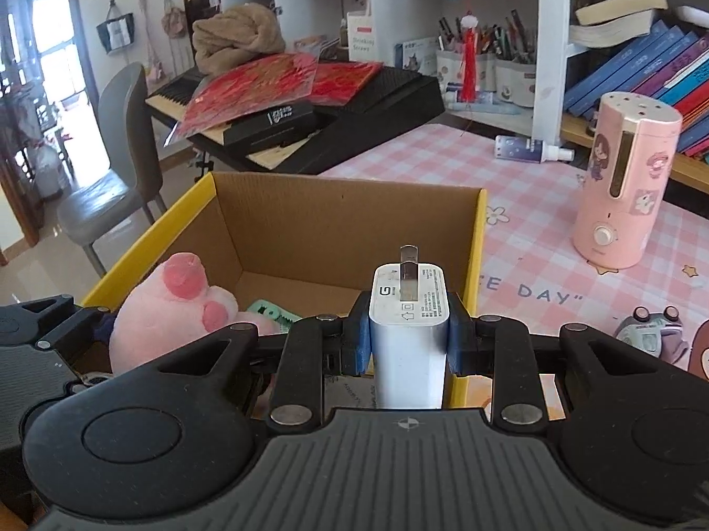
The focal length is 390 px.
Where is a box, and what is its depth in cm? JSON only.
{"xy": [302, 244], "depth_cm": 33.8}
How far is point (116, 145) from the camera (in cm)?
117.4
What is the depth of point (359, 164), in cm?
57.3
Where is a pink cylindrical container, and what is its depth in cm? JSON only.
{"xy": [636, 132], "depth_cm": 28.0}
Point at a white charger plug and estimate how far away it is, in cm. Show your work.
Pixel: (409, 305)
Endpoints: (370, 327), (447, 327)
Size in the image = 447 - 370 = 77 px
True size ≈ 2.2 cm
Depth = focal length × true size / size in the image = 390 × 2.2 / 77 = 11.1 cm
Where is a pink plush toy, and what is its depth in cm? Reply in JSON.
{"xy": [173, 307], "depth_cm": 16.1}
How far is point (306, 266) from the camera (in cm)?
35.2
